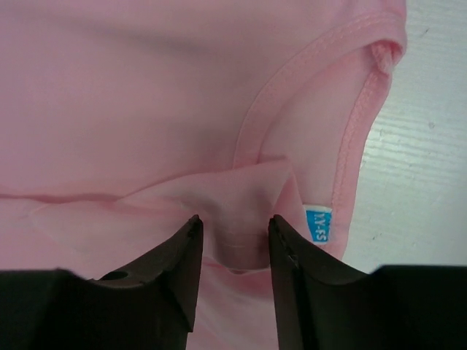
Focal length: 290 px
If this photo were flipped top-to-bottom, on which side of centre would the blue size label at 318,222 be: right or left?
right
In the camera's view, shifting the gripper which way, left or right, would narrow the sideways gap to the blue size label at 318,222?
right
